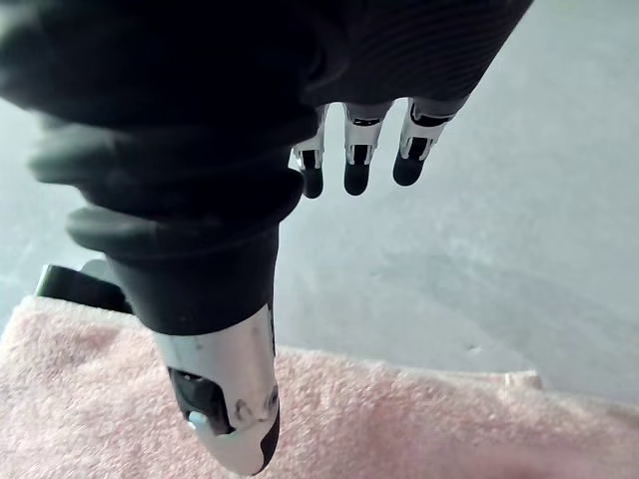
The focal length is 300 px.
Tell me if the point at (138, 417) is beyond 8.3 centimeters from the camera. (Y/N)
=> Y
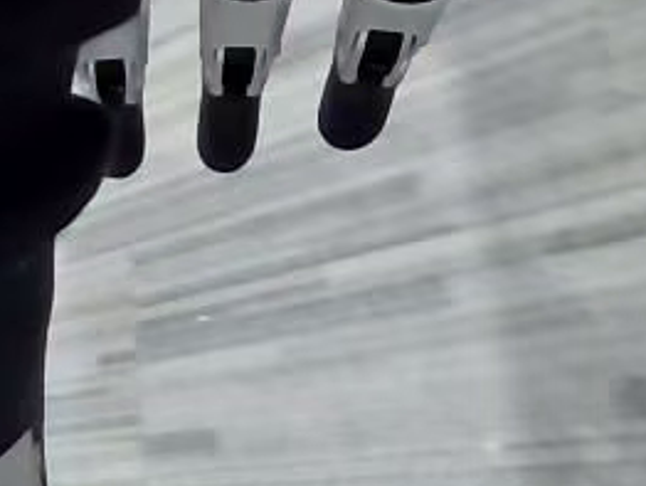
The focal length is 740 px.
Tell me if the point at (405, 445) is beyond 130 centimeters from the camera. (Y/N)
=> N
